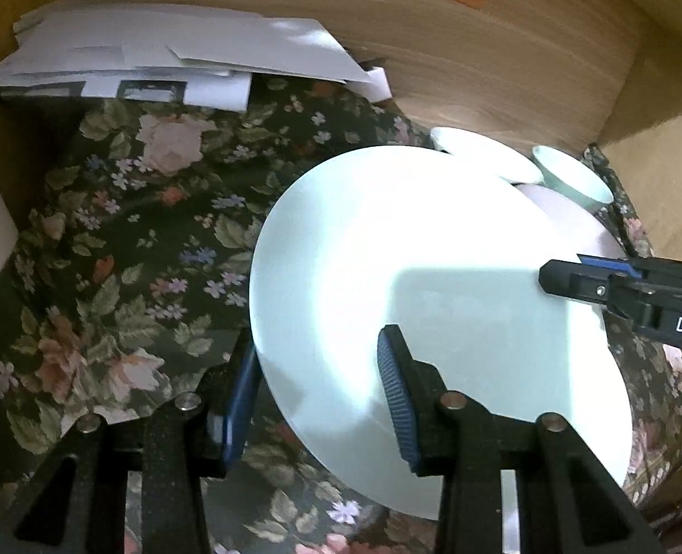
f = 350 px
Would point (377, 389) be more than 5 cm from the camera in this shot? Yes
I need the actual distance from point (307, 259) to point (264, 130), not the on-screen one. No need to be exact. Approximately 17 cm
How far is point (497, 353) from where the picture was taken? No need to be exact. Approximately 14 cm
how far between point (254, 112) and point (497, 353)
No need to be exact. Approximately 23 cm
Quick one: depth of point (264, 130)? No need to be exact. Approximately 25 cm
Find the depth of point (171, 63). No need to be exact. Approximately 15 cm
